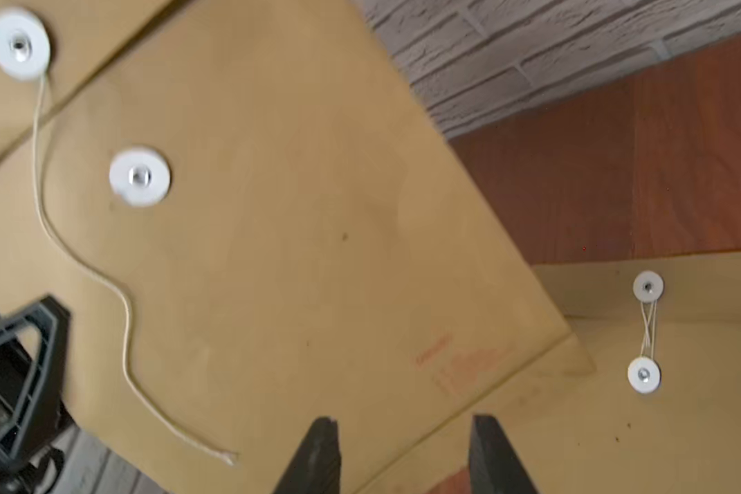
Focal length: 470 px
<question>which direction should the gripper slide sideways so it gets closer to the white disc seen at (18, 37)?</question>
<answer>Left</answer>
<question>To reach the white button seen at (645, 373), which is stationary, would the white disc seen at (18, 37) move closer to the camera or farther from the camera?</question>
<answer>Farther</answer>
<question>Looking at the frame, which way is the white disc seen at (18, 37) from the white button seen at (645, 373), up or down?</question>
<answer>Up</answer>
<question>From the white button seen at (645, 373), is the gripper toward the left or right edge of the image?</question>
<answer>Left</answer>
